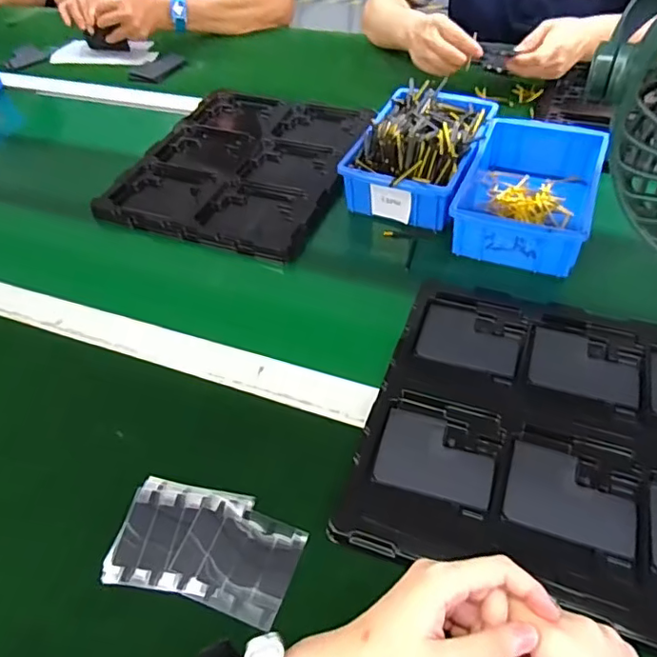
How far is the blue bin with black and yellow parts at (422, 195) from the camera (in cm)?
67.2
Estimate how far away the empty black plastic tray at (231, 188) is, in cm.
74.4
